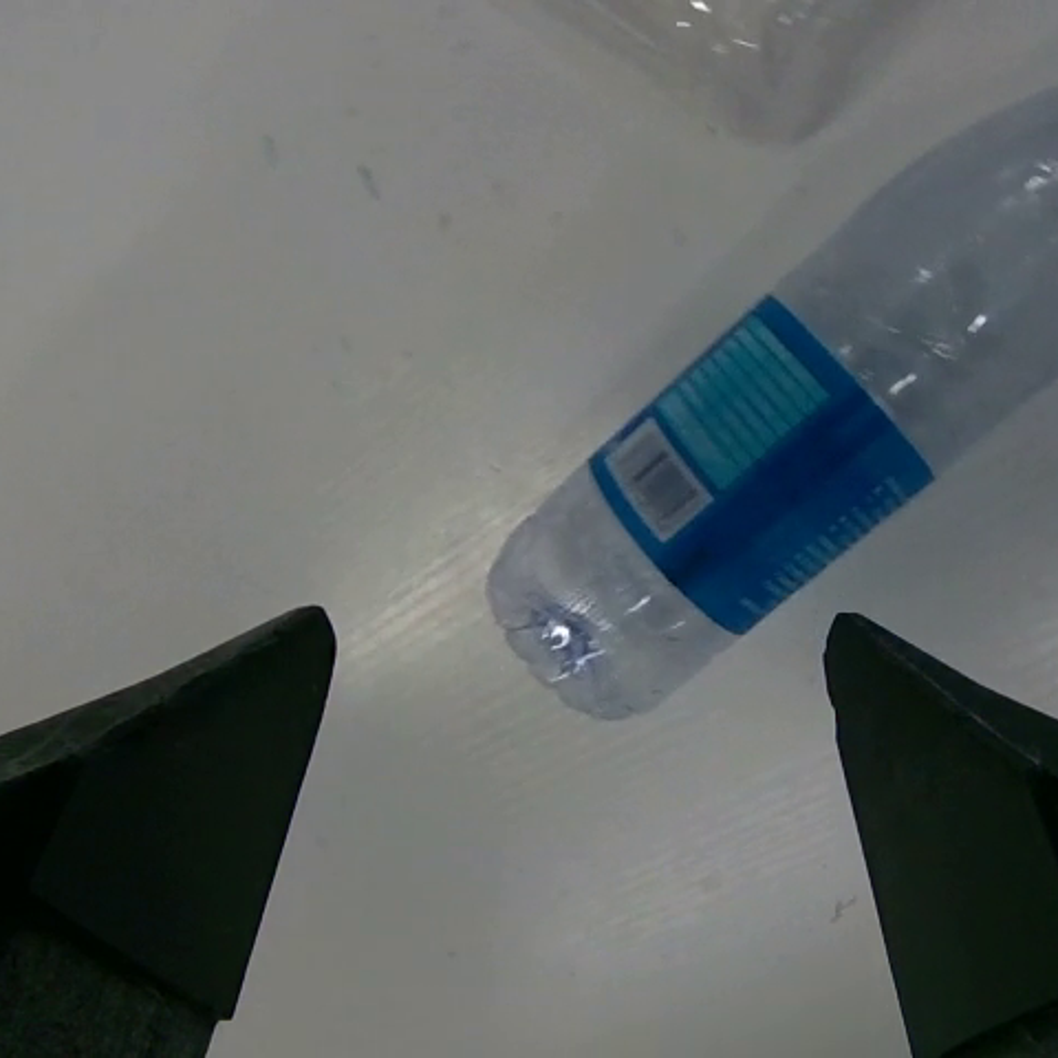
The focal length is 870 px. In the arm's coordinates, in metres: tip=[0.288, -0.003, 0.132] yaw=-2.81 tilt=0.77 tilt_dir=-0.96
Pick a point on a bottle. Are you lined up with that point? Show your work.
Bottle: pixel (988, 265)
Where the gripper would land if lowered straight down: (649, 569)
Error right in the picture ≈ 0.076 m
Error up in the picture ≈ 0.072 m
Picture right, in the arm's axes = (cos(yaw), sin(yaw)) = (cos(-2.81), sin(-2.81)) = (-0.946, -0.326)
Picture up, in the arm's axes = (-sin(yaw), cos(yaw)) = (0.326, -0.946)
Move = error right · picture right + error up · picture up = 0.076 · (-0.946, -0.326) + 0.072 · (0.326, -0.946) = (-0.048, -0.093) m
New position = tip + move = (0.288, -0.003) + (-0.048, -0.093) = (0.240, -0.096) m
Length of the move = √((-0.048)² + (-0.093)²) = 0.105 m
Lined up (within 0.02 m)? 0.105 ≥ 0.02, so no
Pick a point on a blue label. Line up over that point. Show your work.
Blue label: pixel (768, 461)
Where the gripper would land if lowered straight down: (649, 569)
Error right in the picture ≈ 0.027 m
Error up in the picture ≈ 0.027 m
Picture right, in the arm's axes = (cos(yaw), sin(yaw)) = (cos(-2.81), sin(-2.81)) = (-0.946, -0.326)
Picture up, in the arm's axes = (-sin(yaw), cos(yaw)) = (0.326, -0.946)
Move = error right · picture right + error up · picture up = 0.027 · (-0.946, -0.326) + 0.027 · (0.326, -0.946) = (-0.017, -0.034) m
New position = tip + move = (0.288, -0.003) + (-0.017, -0.034) = (0.271, -0.037) m
Length of the move = √((-0.017)² + (-0.034)²) = 0.038 m
Lined up before moving (within 0.02 m)? 0.038 ≥ 0.02, so no
